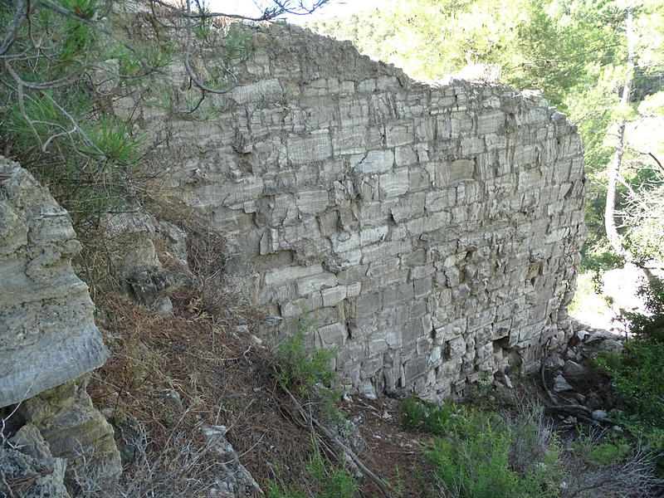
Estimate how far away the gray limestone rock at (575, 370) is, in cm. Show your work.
Endpoints: (562, 370), (585, 370)
Physical span ≈ 29.3 cm
Span in pixels = 585 - 562 = 23 px
Focal length ≈ 530 px
Depth = focal length * physical span / span in pixels = 530 * 29.3 / 23 = 675.2 cm
